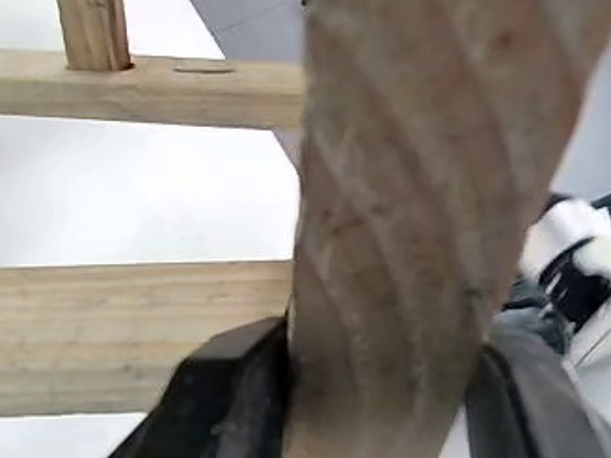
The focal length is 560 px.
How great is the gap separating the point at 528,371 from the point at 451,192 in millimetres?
26

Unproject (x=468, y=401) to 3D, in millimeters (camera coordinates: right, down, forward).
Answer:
(25, 26, 81)

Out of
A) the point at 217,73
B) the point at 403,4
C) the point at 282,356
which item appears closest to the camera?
the point at 403,4

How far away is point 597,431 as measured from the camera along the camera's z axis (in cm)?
6.1

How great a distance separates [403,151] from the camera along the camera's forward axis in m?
0.064

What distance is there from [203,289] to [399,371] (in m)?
0.057

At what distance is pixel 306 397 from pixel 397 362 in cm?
1.7

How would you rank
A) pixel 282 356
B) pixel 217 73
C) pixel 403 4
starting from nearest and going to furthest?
1. pixel 403 4
2. pixel 282 356
3. pixel 217 73

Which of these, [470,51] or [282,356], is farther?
[282,356]

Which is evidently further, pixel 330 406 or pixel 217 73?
pixel 217 73

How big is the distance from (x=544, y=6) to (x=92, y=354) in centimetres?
9.6

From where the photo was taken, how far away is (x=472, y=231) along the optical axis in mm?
67

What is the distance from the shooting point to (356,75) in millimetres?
61

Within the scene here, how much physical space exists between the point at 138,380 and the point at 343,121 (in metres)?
0.070

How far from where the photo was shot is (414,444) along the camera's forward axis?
0.292ft

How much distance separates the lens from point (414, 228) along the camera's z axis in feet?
0.223

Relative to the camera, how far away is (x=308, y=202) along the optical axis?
0.069m

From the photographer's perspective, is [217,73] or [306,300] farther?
[217,73]

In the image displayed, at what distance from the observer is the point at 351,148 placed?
0.065 metres

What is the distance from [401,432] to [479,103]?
54 mm

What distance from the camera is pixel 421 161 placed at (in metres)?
0.064

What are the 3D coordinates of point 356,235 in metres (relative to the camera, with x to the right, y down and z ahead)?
(0.006, 0.001, 0.069)

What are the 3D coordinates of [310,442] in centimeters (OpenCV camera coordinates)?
(0.1, 3.6, 9.3)
